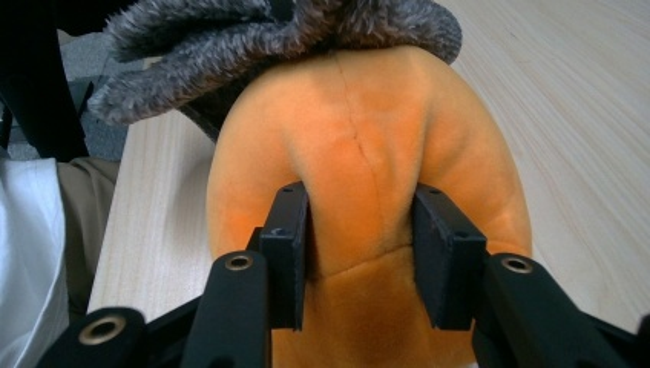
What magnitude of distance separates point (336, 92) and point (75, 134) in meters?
0.457

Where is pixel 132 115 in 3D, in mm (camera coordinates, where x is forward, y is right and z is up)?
(133, -77, 27)

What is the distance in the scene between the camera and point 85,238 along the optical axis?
262 mm

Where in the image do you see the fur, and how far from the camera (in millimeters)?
(284,39), 108 millimeters

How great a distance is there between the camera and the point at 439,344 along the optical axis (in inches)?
3.64

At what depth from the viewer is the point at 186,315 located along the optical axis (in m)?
0.063

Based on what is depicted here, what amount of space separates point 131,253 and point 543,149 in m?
0.267

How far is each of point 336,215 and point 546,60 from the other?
32.1cm

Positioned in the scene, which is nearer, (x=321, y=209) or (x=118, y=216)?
(x=321, y=209)

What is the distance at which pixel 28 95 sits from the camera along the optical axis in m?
0.356

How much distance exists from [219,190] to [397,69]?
6.4 cm

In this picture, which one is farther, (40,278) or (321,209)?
(40,278)

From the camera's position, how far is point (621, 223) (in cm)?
19.7

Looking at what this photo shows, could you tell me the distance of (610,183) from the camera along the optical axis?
8.50 inches

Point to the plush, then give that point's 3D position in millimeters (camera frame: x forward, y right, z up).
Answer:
(361,177), at (86, 9, 2)

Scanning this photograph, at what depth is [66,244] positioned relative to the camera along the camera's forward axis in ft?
0.821

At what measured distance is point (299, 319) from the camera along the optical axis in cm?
7.6

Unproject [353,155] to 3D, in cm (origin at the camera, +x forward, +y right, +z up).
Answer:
(8.7, 0.7, 0.7)

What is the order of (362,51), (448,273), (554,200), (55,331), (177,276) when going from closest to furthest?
(448,273)
(362,51)
(177,276)
(554,200)
(55,331)
